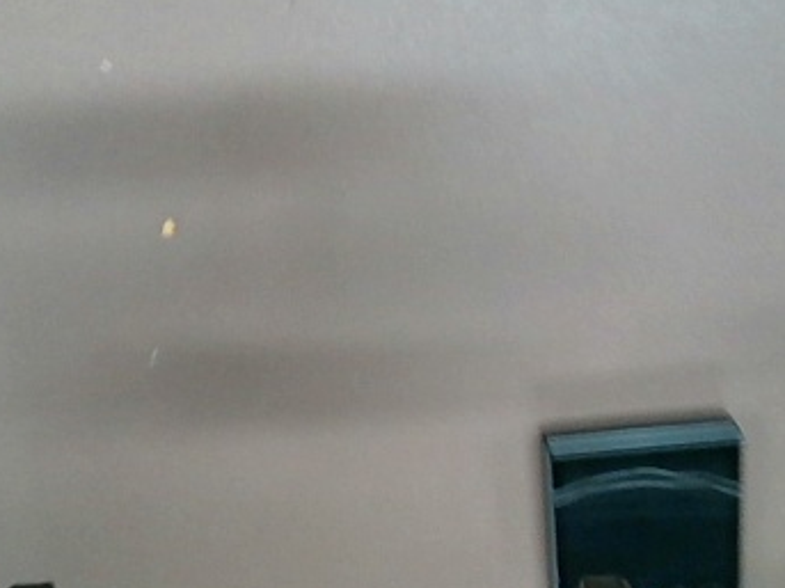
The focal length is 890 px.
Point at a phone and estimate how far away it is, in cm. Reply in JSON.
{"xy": [641, 515], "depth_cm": 33.5}
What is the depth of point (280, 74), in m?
0.31
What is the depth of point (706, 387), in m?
0.33
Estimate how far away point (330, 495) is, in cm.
34.7
